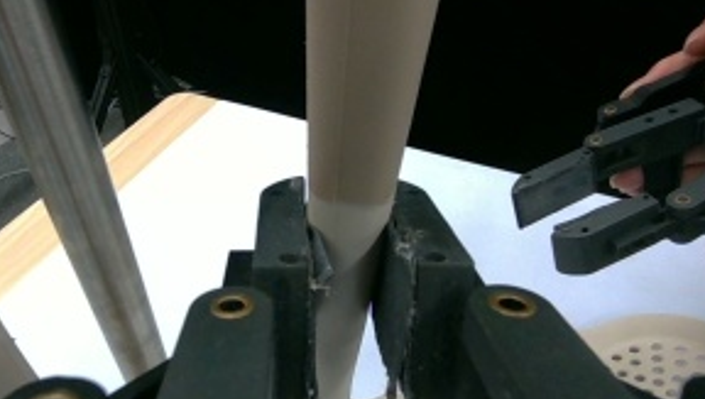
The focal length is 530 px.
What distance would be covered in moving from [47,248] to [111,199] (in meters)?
0.393

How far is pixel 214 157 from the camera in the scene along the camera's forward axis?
1.785 ft

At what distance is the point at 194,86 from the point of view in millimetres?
1528

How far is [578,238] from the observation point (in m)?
0.211

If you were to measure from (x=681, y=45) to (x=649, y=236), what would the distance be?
3.195 ft

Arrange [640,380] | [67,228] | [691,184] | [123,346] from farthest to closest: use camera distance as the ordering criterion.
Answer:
1. [640,380]
2. [691,184]
3. [123,346]
4. [67,228]

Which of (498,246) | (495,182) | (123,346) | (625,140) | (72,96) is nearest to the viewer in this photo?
(72,96)

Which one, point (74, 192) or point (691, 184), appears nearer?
point (74, 192)

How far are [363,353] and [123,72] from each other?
1.318 metres

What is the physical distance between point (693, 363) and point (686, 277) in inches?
4.31

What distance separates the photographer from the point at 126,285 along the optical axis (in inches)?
6.08

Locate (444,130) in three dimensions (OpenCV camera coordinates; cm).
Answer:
(21.5, -16.5, 129.8)

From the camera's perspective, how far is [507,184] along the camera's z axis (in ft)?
1.715

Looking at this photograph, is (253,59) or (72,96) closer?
(72,96)

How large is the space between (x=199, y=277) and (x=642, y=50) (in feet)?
3.166

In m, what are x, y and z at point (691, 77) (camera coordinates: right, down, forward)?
(0.149, -0.055, 0.250)

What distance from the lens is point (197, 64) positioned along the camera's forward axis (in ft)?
4.827

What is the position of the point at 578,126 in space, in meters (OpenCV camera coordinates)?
(0.476, -0.157, 1.180)

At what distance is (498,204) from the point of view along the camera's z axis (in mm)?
503

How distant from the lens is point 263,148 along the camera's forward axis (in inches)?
21.97

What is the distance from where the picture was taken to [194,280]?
16.73 inches

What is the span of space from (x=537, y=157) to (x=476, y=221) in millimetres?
846
